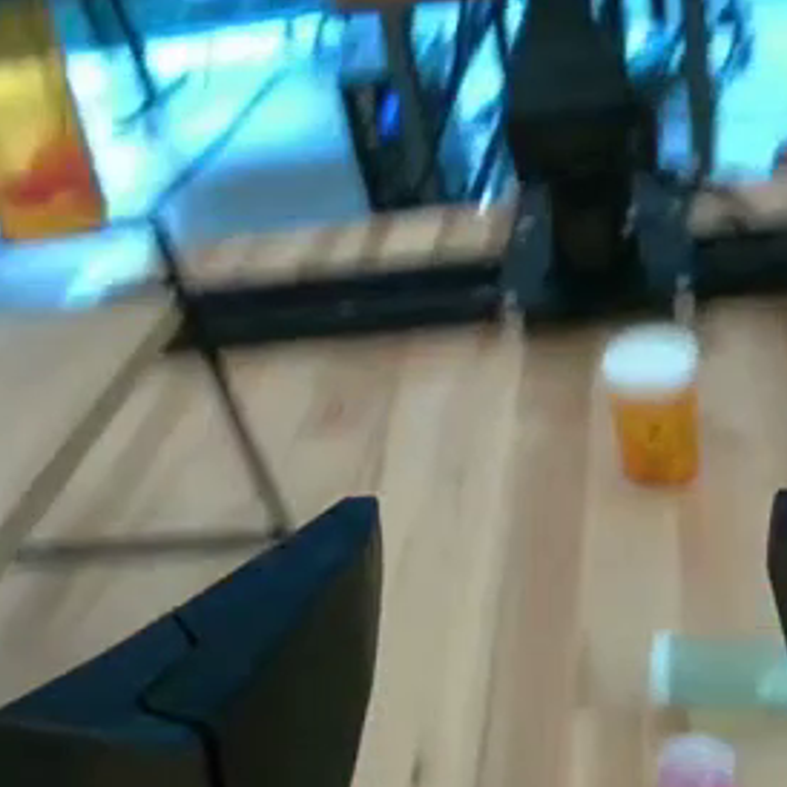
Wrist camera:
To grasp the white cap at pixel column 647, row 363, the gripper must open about 4.3 cm.
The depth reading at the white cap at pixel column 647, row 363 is 43.7 cm.
